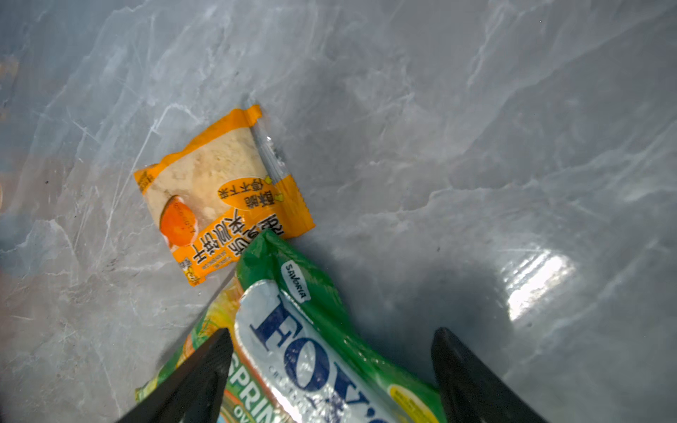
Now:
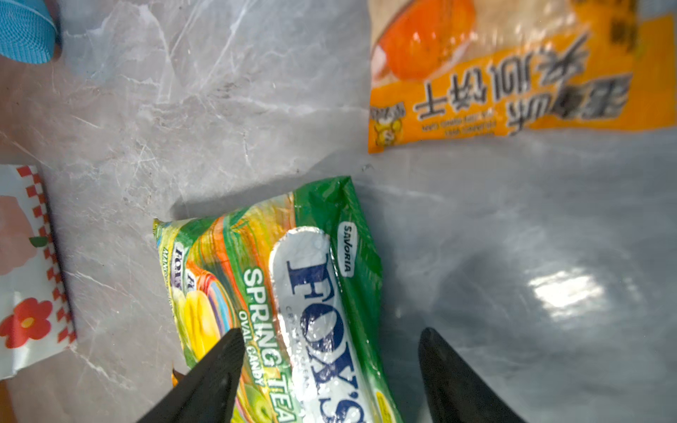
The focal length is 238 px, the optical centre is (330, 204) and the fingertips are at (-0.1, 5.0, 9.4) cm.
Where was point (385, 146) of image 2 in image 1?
[196, 281]
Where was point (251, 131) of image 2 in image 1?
[132, 289]
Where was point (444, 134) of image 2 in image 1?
[213, 268]
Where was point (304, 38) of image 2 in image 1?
[147, 220]
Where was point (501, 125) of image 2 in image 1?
[233, 256]
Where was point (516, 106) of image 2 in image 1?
[231, 246]
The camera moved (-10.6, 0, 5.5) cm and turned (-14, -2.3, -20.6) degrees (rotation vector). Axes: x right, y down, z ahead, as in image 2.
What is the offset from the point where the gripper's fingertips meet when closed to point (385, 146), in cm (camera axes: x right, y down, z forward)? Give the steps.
Match in image 1: (196, 281)
Lens distortion: small
Corrected for the turn = (196, 281) rotated by (14, 2.3, 20.6) degrees = (204, 173)
Parallax in x = 204 − 385 = -181 px
Pixels from centre = 204 − 330 = -126 px
Depth = (focal length × move right − pixels from centre × move ahead) / parallax = (238 × (-10.6) − (-126) × 5.5) / (-181) = (-2522.8 − (-693)) / (-181) = -1829.8 / (-181) = 10.1 cm
Right of the camera ≈ 2.4 cm
Down from the camera ≈ -2.3 cm
Offset = (right, down, depth) − fingertips = (2.4, -2.3, 10.1) − (-0.1, 5.0, 9.4) = (2.5, -7.3, 0.7) cm
Between the fingers? no
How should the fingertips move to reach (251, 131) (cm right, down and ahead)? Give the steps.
Match in image 1: (132, 289)
Lens distortion: small
Corrected for the turn = (132, 289) rotated by (14, 2.3, 20.6) degrees = (145, 159)
Parallax in x = 145 − 251 = -106 px
Pixels from centre = 145 − 330 = -185 px
Depth = (focal length × move right − pixels from centre × move ahead) / parallax = (238 × (-10.6) − (-185) × 5.5) / (-106) = (-2522.8 − (-1017.5)) / (-106) = -1505.3 / (-106) = 14.2 cm
Right of the camera ≈ -4.7 cm
Down from the camera ≈ -4.1 cm
Offset = (right, down, depth) − fingertips = (-4.7, -4.1, 14.2) − (-0.1, 5.0, 9.4) = (-4.6, -9.1, 4.8) cm
Between the fingers? no
